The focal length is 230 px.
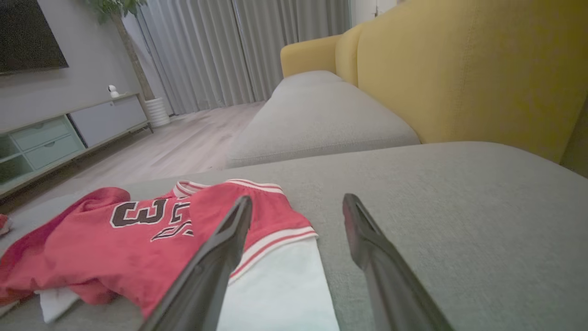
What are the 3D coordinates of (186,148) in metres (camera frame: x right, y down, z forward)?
(-0.956, -0.317, 1.999)

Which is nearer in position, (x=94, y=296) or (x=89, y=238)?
(x=94, y=296)

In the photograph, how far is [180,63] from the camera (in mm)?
3460

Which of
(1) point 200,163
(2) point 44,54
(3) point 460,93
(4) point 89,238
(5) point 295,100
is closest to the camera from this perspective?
(4) point 89,238

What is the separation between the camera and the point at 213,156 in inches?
65.78

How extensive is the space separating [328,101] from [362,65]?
0.573 metres

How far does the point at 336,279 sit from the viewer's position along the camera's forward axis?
0.194m

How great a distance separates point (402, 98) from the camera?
2.401ft

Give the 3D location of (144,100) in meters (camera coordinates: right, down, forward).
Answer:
(-1.847, -1.023, 2.742)

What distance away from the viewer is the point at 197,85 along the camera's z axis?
3.608 m

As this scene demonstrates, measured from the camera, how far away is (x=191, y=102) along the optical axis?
374.5cm

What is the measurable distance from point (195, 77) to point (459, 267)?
416.1 centimetres

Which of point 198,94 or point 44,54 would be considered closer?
point 44,54

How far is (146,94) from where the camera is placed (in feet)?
9.932

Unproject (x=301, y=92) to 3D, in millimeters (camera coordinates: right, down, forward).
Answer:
(39, -496, 1222)

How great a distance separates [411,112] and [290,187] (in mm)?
533

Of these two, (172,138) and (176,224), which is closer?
(176,224)

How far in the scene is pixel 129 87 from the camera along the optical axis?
286.1cm

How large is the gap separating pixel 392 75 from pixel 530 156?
576 millimetres

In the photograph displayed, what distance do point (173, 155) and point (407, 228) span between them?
199.5 centimetres

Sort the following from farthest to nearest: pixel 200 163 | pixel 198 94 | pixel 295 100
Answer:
pixel 198 94 → pixel 200 163 → pixel 295 100

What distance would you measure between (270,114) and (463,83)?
0.627 m

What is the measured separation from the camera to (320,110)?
2.609ft
